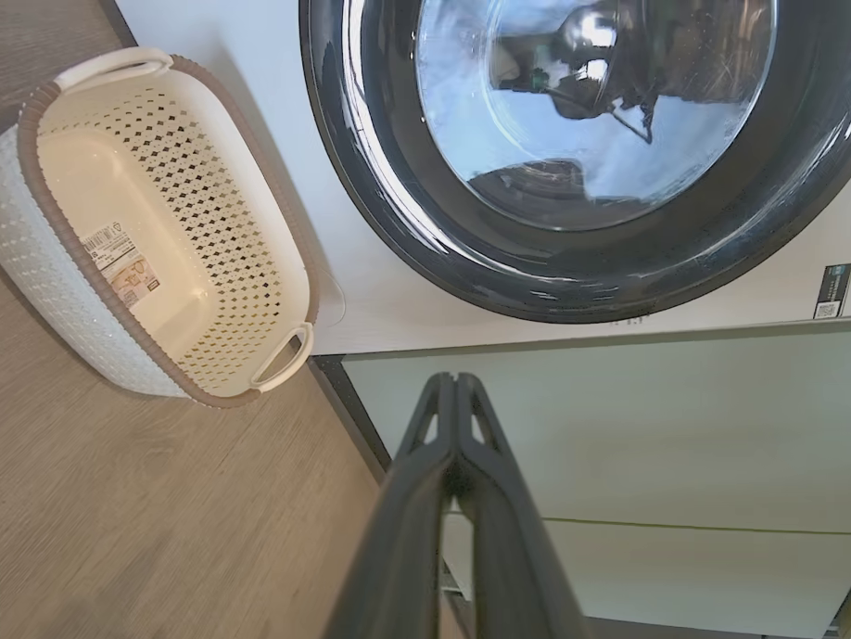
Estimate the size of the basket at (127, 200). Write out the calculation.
Physical span ~ 28.8 cm
Endpoints: (49, 82), (257, 394)
Span in pixels = sqrt((257 - 49)**2 + (394 - 82)**2) = 375 px
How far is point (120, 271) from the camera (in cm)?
46.1
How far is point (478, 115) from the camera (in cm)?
44.5
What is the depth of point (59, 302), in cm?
35.3
